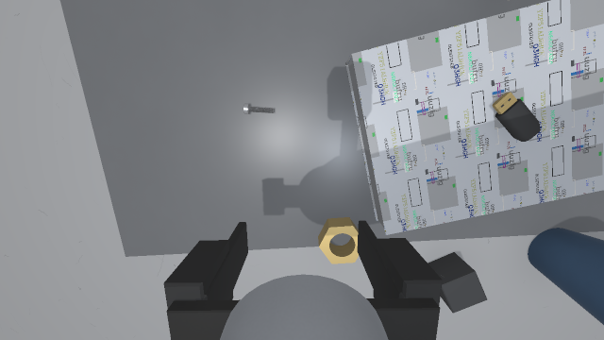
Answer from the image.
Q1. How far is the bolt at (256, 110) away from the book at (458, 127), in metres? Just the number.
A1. 0.169

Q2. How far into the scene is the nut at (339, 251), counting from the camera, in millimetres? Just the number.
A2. 233

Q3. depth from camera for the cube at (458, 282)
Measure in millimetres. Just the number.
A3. 213

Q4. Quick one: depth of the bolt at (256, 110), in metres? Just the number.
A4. 0.211

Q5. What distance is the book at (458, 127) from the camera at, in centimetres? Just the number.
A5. 18.6

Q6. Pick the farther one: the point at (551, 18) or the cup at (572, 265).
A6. cup at (572, 265)

